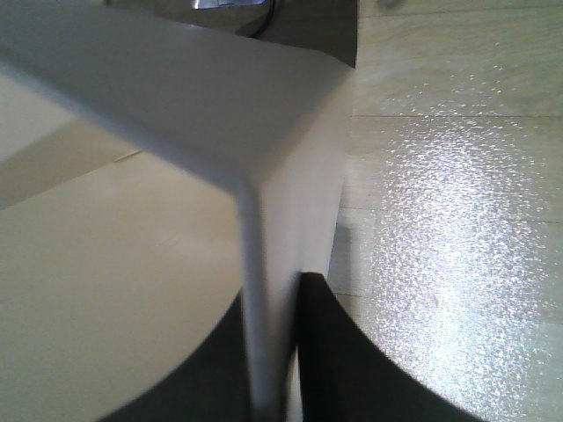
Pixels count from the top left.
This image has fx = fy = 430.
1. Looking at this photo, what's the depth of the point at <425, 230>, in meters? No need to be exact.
0.60
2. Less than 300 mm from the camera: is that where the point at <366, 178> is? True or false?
False.
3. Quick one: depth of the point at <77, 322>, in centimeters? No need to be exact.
26
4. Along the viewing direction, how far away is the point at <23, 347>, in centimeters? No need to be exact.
23
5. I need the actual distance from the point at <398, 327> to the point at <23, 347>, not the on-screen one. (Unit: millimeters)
500
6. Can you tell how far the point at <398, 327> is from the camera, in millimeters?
618
